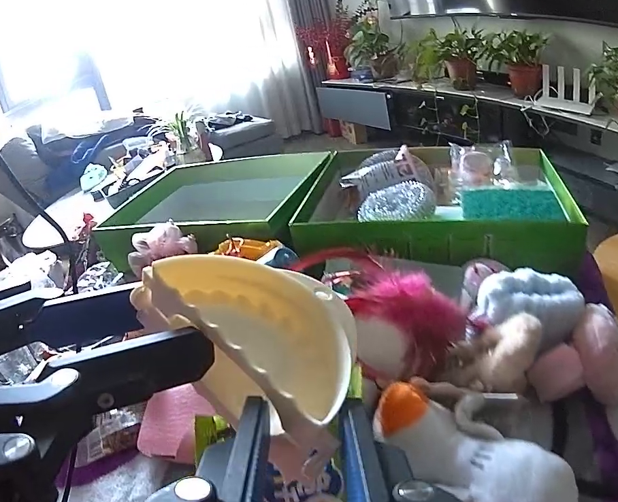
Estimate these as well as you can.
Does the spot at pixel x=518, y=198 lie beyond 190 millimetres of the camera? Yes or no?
Yes.

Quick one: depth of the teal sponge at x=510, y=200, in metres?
0.358

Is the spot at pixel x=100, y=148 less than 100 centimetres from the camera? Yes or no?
No.

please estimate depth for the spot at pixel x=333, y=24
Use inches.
89.7

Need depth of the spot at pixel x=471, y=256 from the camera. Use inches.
13.9

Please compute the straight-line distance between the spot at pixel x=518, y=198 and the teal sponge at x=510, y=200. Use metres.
0.009

